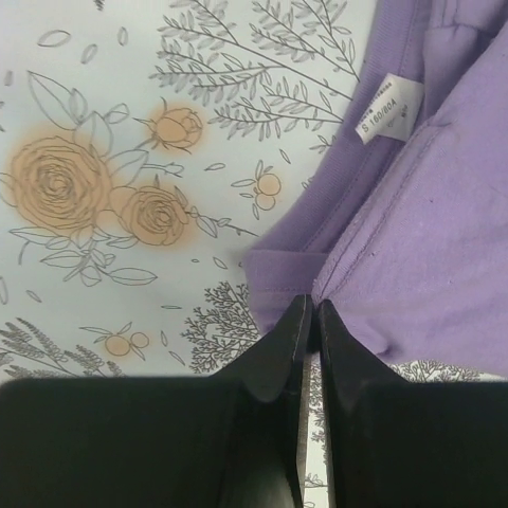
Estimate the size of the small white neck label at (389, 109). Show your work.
Actual size ~ 2.4 cm
Edge pixels: (381, 135), (400, 77)
Size in the image = sqrt((400 - 381)**2 + (135 - 77)**2) = 61 px
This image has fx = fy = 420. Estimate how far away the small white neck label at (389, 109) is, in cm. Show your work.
Distance from the camera = focal length * actual size / size in the image = 420 * 2.4 / 61 = 16.5 cm
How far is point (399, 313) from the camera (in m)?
0.190
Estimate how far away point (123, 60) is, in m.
0.165
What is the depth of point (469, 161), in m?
0.179
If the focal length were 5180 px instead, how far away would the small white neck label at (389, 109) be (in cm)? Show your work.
Distance from the camera = focal length * actual size / size in the image = 5180 * 2.4 / 61 = 203.8 cm
